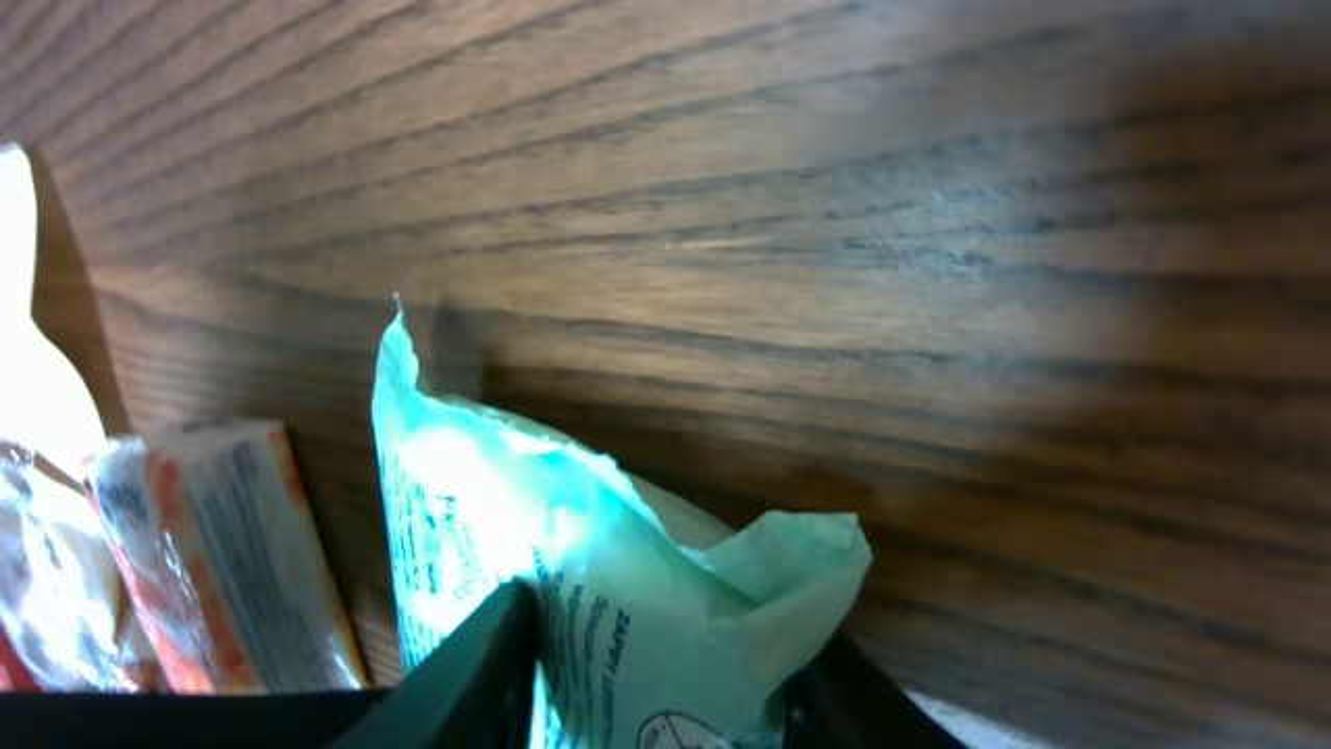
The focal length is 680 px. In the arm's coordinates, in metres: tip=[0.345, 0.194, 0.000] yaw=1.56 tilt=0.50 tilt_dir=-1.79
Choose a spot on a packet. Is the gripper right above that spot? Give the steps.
Packet: at (691, 610)
Where the gripper would land: (658, 619)
Offset right in the image ≈ 0.012 m
Offset up in the image ≈ 0.017 m
Image right, in the arm's axes = (cos(yaw), sin(yaw)) = (cos(1.56), sin(1.56)) = (0.011, 1.000)
Image up, in the arm's axes = (-sin(yaw), cos(yaw)) = (-1.000, 0.011)
Move = offset right · image right + offset up · image up = 0.012 · (0.011, 1.000) + 0.017 · (-1.000, 0.011) = (-0.017, 0.012) m
Goal = tip + move = (0.345, 0.194) + (-0.017, 0.012) = (0.328, 0.206) m
Length of the move = √((-0.017)² + 0.012²) = 0.021 m
Lined up (within 0.02 m)? 0.021 ≥ 0.02, so no
